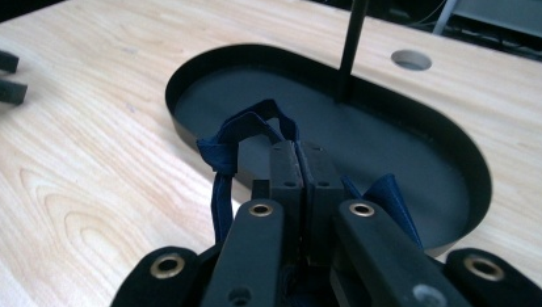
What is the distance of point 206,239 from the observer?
0.207 m

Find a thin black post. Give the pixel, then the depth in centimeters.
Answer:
[351, 42], 24.7 centimeters

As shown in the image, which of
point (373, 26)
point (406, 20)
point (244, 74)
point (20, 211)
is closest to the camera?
point (20, 211)

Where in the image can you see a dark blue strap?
(223, 151)

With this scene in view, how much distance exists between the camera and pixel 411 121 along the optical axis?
0.268 metres

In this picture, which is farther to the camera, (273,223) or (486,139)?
(486,139)

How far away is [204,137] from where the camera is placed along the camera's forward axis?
10.71 inches

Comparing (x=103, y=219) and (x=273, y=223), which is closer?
(x=273, y=223)

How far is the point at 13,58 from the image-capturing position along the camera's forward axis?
1.118ft

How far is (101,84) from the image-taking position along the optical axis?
333mm

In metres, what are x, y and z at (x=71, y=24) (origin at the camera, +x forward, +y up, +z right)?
(0.436, 0.199, -0.306)

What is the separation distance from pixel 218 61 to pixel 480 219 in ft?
0.956

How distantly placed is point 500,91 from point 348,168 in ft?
0.730

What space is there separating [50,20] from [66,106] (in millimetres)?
242

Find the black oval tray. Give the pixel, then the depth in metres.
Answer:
[414,121], 0.266 metres

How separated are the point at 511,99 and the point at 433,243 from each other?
22.1 cm

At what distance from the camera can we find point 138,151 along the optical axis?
0.264 meters

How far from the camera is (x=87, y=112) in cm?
30.1

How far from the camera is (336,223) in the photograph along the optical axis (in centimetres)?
7.3

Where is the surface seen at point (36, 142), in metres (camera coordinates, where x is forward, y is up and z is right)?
(0.273, 0.011, -0.226)
